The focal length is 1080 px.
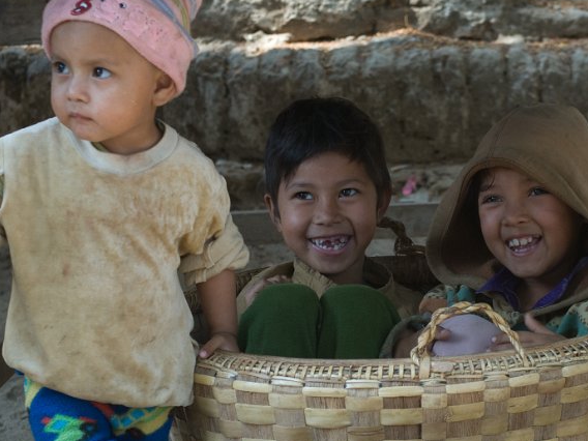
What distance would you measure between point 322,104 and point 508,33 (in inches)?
128

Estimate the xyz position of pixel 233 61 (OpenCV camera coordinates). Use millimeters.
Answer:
(-311, -817, 5532)

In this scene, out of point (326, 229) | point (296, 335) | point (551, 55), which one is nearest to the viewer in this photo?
point (296, 335)

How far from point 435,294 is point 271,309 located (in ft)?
1.93

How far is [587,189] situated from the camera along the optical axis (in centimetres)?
217

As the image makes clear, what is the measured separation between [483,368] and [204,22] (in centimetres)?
436

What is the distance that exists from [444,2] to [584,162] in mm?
3676

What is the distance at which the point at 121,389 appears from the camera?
1819mm

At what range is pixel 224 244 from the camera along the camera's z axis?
195cm

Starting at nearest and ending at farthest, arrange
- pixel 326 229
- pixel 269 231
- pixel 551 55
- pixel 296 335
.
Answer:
pixel 296 335
pixel 326 229
pixel 269 231
pixel 551 55

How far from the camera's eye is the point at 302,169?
8.39ft

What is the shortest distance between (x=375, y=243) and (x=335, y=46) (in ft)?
4.13

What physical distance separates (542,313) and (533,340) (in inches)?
8.4

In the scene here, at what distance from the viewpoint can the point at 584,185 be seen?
7.12 ft

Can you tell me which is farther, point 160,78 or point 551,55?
point 551,55

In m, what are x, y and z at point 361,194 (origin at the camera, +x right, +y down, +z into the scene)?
(0.16, -0.06, 2.57)

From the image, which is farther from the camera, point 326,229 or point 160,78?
point 326,229

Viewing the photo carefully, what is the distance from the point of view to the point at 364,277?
2721 mm

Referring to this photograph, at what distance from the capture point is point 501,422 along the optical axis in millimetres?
1744

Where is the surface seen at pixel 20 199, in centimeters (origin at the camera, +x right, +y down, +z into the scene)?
(-44, -3, 176)

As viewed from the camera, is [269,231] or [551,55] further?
[551,55]

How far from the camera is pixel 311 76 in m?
5.41

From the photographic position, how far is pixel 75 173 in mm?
1780
